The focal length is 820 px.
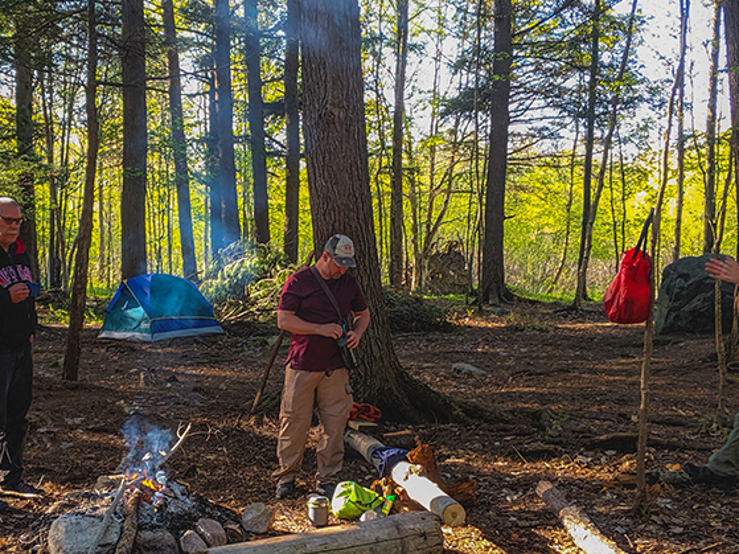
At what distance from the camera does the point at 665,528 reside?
18.9 feet

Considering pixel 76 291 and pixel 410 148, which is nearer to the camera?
pixel 76 291

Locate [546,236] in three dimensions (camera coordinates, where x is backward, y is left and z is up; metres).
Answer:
(-52.89, -10.66, 2.45)

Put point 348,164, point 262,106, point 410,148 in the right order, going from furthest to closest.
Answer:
point 410,148, point 262,106, point 348,164

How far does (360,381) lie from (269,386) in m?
1.91

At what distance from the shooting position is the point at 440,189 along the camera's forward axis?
88.1 ft

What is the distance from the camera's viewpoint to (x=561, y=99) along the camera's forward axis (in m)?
22.1

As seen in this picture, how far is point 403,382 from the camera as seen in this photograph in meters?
7.98

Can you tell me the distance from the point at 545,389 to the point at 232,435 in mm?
4045

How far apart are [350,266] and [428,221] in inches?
895

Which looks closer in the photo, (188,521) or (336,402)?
(188,521)

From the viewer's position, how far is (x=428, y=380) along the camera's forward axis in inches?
415

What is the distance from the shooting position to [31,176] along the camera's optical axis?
1147 cm

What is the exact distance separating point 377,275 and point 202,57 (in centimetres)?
1777

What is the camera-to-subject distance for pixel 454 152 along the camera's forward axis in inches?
1129

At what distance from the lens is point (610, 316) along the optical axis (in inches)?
262

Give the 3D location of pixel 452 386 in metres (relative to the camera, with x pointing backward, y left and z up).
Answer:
(-10.12, -0.97, -1.34)

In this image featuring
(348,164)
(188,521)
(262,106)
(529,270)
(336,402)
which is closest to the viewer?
(188,521)

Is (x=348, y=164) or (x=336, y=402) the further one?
(x=348, y=164)

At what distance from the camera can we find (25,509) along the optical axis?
5730 millimetres

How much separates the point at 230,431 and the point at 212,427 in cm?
22

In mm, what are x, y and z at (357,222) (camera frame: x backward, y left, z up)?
(-7763, 137, 501)

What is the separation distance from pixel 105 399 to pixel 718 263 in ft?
20.7
